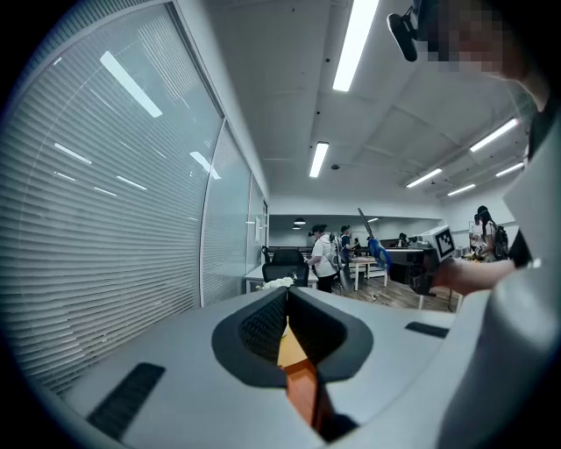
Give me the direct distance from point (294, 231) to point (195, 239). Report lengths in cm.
Approximately 466.1 cm.
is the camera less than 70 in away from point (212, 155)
Yes
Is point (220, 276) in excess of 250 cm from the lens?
No
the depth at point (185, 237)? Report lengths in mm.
Roughly 698 mm from the viewpoint.
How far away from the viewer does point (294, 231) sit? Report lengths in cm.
Looks like 532.6 cm.
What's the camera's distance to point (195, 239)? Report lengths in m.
About 0.798 m from the camera.
